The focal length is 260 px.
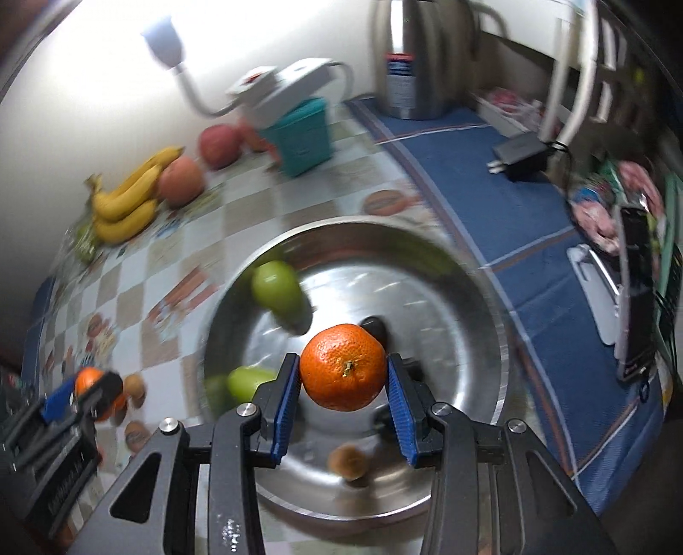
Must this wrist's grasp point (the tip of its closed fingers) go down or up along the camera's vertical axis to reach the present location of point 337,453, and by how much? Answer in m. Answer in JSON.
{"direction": "down", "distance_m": 0.071}

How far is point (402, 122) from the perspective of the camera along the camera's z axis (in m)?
0.34

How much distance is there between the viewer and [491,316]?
0.540 feet

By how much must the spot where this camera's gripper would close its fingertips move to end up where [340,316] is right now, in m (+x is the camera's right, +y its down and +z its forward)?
(-0.001, -0.018, 0.086)

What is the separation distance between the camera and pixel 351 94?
0.39 metres

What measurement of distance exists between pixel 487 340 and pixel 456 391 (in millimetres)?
44

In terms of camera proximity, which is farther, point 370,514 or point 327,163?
point 327,163

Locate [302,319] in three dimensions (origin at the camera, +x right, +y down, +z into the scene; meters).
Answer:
(-0.031, 0.021, 0.212)

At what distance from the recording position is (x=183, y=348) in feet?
0.74

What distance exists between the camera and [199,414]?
0.637 feet

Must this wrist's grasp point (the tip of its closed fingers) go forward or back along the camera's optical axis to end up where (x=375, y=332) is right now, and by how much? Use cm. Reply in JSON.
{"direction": "forward", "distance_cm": 5.4}

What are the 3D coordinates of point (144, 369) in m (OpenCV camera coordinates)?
(-0.217, 0.084, 0.222)

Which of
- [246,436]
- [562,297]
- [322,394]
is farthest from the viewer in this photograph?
[562,297]

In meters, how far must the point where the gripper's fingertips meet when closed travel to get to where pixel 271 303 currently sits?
0.09

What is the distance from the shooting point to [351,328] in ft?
0.38

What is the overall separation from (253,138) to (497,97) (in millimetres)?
465

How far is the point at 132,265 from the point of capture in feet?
0.97

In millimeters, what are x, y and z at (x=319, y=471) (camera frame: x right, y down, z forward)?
(-15, 132, 162)

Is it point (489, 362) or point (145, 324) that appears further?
point (145, 324)

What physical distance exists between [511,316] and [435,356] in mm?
80

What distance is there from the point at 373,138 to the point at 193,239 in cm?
28.0

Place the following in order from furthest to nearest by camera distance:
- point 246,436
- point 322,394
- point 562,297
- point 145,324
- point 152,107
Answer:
point 152,107 > point 145,324 > point 562,297 > point 322,394 > point 246,436

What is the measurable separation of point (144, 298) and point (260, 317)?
0.599ft

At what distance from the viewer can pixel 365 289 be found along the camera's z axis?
22.2 cm

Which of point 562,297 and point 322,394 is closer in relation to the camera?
point 322,394

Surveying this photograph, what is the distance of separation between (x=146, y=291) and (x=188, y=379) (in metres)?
0.14

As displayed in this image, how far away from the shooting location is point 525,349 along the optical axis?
175 millimetres
